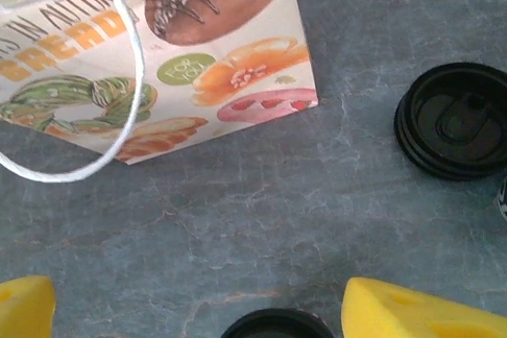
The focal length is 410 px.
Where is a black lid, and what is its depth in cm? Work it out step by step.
Location: (461, 116)
Edge pixels: (461, 63), (461, 178)
Span in the image = 178 - 63 = 115 px
Real span: about 9.0 cm
Distance = focal length * real span / span in the image = 410 * 9.0 / 115 = 32.1 cm
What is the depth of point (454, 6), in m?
0.367
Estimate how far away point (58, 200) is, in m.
0.468
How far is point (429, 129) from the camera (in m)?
0.321
